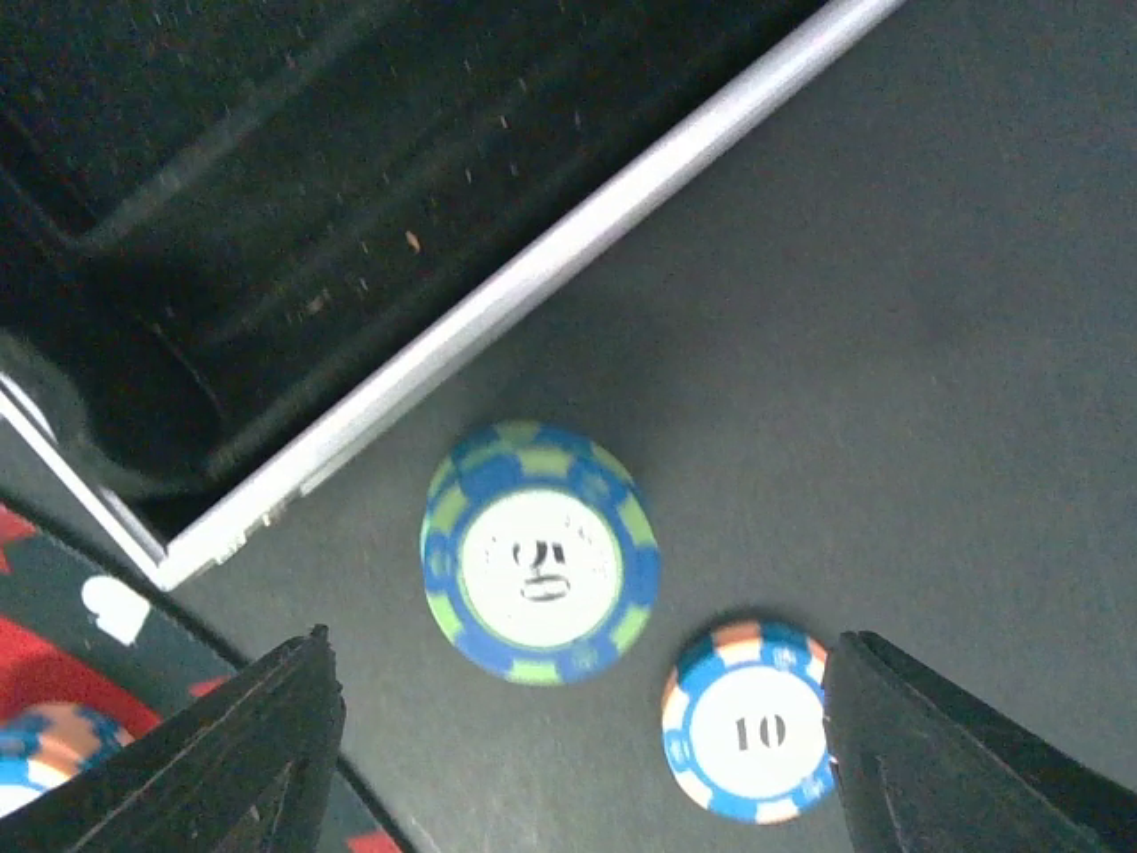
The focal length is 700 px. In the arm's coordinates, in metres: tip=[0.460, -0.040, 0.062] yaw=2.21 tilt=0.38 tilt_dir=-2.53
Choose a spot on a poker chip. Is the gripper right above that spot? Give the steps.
Poker chip: pixel (539, 550)
Going straight down, the gripper lands at: (579, 621)
Error right in the image ≈ -0.007 m
Error up in the image ≈ 0.013 m
Image right, in the arm's axes = (cos(yaw), sin(yaw)) = (cos(2.21), sin(2.21)) = (-0.597, 0.803)
Image up, in the arm's axes = (-sin(yaw), cos(yaw)) = (-0.803, -0.597)
Move = error right × image right + error up × image up = -0.007 × (-0.597, 0.803) + 0.013 × (-0.803, -0.597) = (-0.006, -0.013) m
New position = tip + move = (0.460, -0.040) + (-0.006, -0.013) = (0.454, -0.053) m
Length of the move = √((-0.006)² + (-0.013)²) = 0.014 m
Lined up (within 0.02 m)? 0.014 < 0.02, so yes
